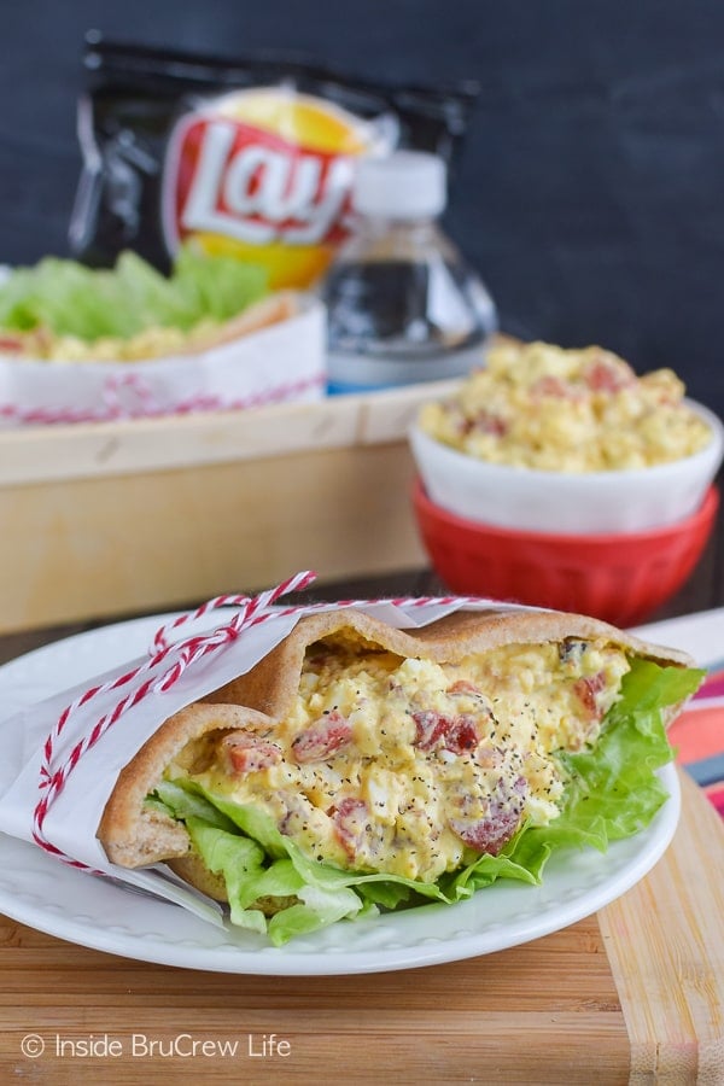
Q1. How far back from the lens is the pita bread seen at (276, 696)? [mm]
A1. Roughly 468 mm.

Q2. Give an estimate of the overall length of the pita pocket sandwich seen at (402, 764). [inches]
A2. My estimate is 5.6 in.

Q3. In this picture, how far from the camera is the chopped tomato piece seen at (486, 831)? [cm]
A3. Maybe 48.1 cm.

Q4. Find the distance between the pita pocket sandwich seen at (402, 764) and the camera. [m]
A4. The camera is 0.480 m from the pita pocket sandwich seen at (402, 764).

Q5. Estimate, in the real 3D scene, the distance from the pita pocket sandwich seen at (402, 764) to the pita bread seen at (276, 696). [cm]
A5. approx 3.5 cm

